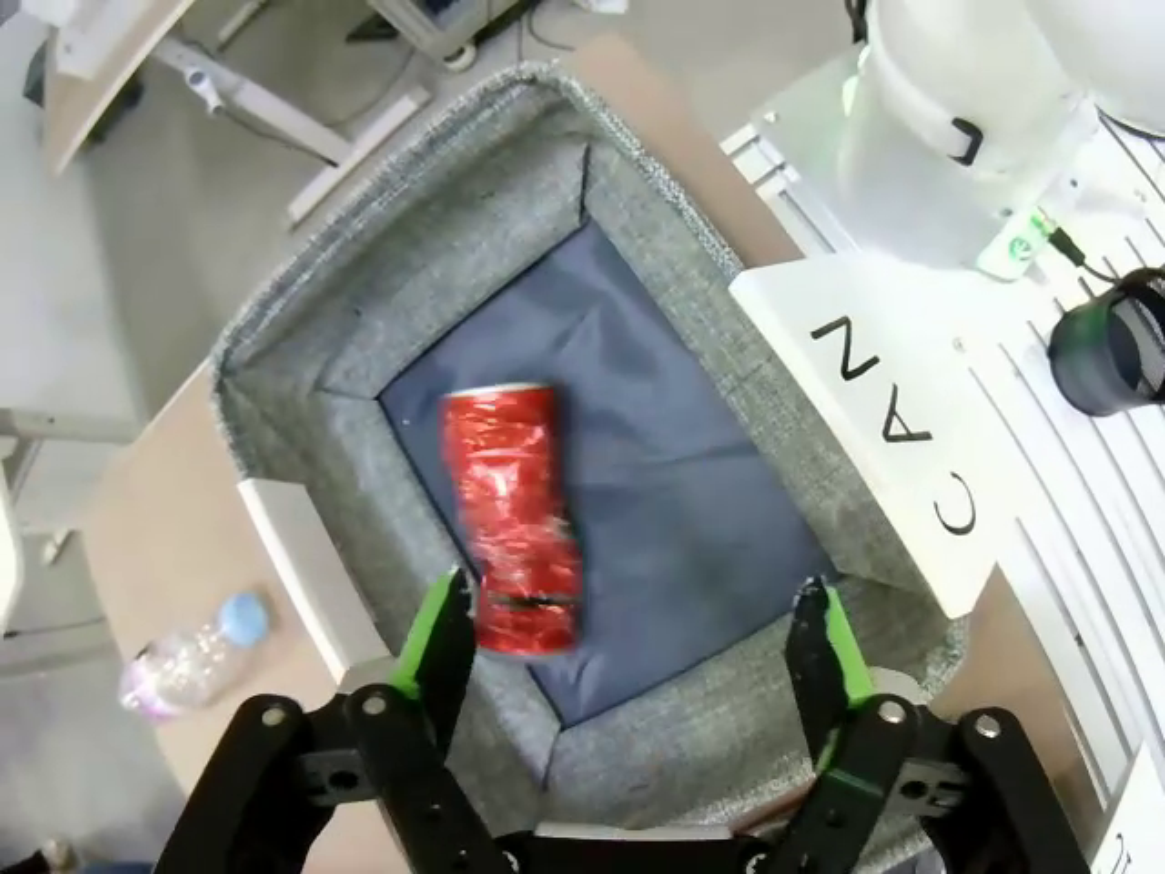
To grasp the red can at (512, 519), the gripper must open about 4.9cm.
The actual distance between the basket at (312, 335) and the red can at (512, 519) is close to 14.1cm.
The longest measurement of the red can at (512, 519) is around 13.0cm.
